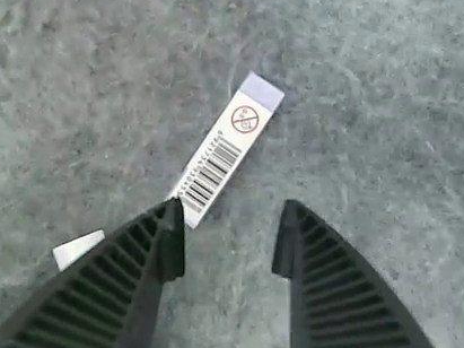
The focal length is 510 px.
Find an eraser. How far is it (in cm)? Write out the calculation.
Position in the image: (224, 153)
Endpoints: (204, 137), (240, 162)
Apparent size = sqrt((240 - 204)^2 + (162 - 137)^2) = 44 px
Real size ≈ 1.8 cm
Distance = focal length * real size / apparent size = 510 * 1.8 / 44 = 20.9 cm
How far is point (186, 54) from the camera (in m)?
0.209
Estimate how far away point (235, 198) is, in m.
0.201
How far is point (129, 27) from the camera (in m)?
0.214
